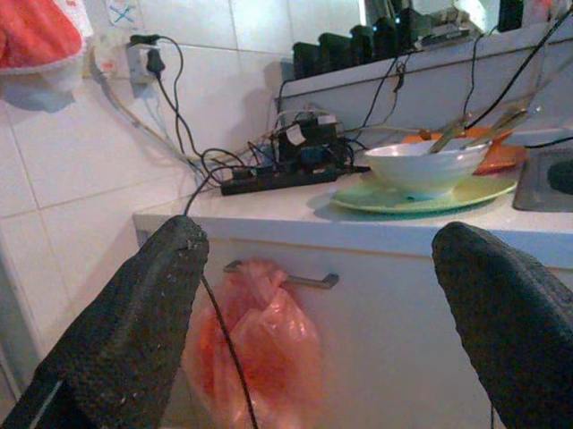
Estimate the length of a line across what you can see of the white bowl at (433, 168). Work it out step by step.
Real size: about 12.4 cm
Opposite edges: (376, 175), (479, 163)
Apparent size = sqrt((479 - 376)^2 + (175 - 163)^2) = 104 px
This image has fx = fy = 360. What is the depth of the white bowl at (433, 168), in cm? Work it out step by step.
Distance = focal length * real size / apparent size = 360 * 12.4 / 104 = 42.9 cm
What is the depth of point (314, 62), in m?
1.029
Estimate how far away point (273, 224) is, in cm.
50.3
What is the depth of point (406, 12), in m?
0.843
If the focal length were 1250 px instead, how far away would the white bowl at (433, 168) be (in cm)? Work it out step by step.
Distance = focal length * real size / apparent size = 1250 * 12.4 / 104 = 149.0 cm
